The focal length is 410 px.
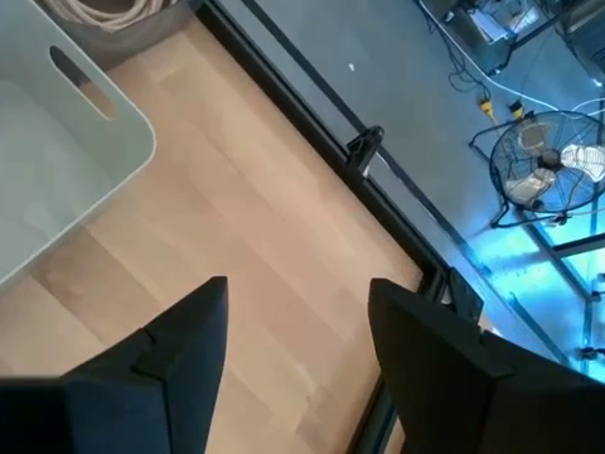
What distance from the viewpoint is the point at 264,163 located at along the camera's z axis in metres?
0.407

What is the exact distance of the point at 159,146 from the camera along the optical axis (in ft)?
1.124

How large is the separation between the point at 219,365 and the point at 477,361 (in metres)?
0.054

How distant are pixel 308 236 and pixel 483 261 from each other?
6.742 feet

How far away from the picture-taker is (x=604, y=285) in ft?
9.530

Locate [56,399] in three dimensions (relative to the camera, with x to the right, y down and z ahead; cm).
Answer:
(-2.0, 1.4, 3.2)

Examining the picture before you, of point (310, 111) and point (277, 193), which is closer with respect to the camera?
point (277, 193)

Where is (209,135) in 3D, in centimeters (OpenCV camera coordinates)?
(-8.7, -8.6, 37.8)

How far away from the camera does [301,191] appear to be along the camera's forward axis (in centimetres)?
42.5

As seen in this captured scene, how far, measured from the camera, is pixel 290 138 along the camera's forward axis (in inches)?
17.29

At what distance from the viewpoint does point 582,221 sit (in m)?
2.952

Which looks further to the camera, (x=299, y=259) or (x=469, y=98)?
(x=469, y=98)

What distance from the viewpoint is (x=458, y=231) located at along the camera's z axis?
2179mm

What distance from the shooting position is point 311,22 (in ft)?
6.655

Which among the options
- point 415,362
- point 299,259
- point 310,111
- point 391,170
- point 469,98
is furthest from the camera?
point 469,98

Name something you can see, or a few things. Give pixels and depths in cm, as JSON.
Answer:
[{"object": "grey bin", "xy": [3, 189], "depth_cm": 25.7}]

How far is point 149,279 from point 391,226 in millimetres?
283

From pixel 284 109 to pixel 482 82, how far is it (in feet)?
9.495
